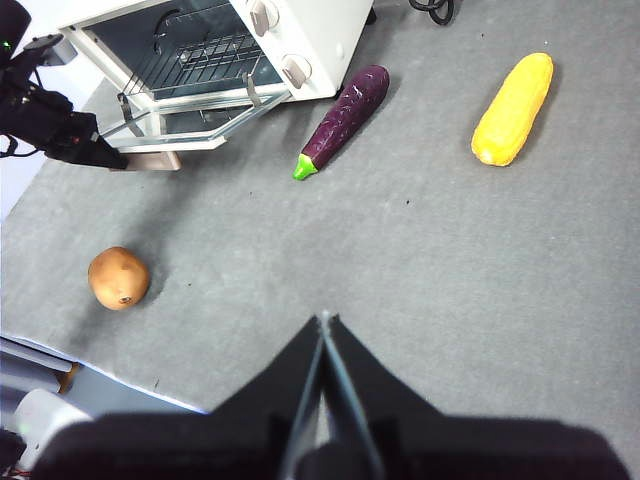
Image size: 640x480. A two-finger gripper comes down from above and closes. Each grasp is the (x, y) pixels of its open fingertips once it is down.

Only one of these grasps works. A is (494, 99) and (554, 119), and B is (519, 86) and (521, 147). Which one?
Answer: A

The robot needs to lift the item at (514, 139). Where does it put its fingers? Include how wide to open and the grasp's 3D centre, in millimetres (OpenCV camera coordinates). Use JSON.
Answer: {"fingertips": [[469, 129], [561, 121]], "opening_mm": 83, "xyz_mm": [180, -110, 441]}

